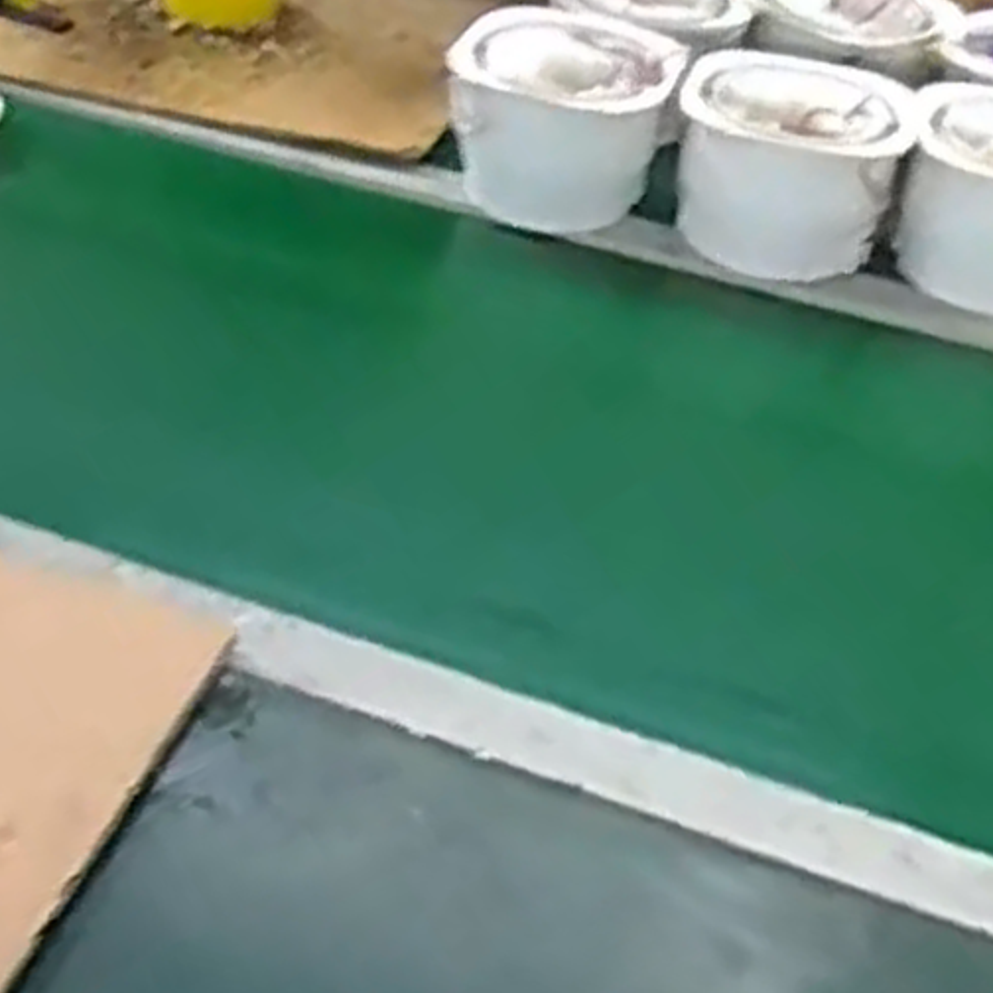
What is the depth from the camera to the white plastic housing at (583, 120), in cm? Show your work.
Edges: (445, 59), (690, 59)
True size across the view ≈ 16.4 cm
Size in the image = 690 − 445 = 245 px
Focal length ≈ 1500 px
Depth = focal length × true size ÷ size in the image = 1500 × 16.4 ÷ 245 = 100.4 cm
